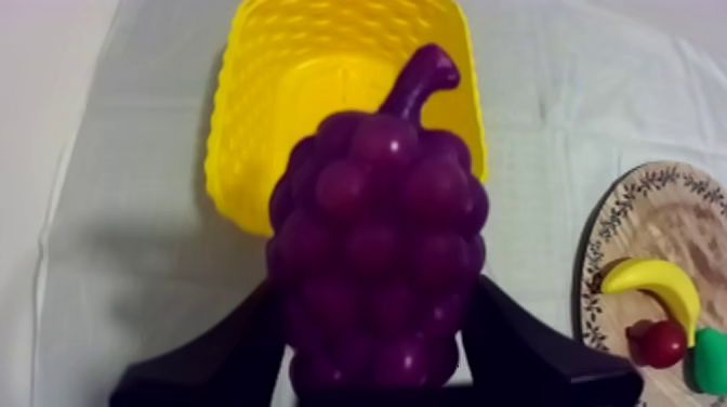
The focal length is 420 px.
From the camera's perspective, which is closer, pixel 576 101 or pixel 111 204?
pixel 111 204

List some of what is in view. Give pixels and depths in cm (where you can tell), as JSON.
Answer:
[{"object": "green pear", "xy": [710, 363]}, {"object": "small red fruit", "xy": [662, 342], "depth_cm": 31.6}, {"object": "round wooden board", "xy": [606, 233], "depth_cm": 37.7}, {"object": "yellow basket", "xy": [243, 130], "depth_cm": 33.8}, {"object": "banana", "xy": [653, 288], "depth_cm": 34.5}]

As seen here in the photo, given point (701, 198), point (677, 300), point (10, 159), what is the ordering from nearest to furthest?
point (10, 159) → point (677, 300) → point (701, 198)

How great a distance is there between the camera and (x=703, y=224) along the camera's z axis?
1.276 feet

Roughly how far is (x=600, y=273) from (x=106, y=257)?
1.622ft

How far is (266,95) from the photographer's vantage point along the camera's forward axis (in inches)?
15.15

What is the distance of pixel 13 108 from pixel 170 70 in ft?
0.61

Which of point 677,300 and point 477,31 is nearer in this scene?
point 677,300

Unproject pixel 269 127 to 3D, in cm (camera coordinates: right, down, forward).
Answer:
(-9.0, -7.7, 39.2)

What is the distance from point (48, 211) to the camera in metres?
0.37

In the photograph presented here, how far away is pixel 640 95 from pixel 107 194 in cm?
64.1

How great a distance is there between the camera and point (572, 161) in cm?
40.8

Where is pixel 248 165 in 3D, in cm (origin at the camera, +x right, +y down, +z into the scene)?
(-9.6, -3.5, 34.1)

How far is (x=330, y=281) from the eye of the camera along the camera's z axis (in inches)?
4.29

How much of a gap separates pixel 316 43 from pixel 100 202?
281mm

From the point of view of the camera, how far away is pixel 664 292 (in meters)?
0.34

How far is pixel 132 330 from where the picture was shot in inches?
13.50

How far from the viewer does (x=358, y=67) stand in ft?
1.39
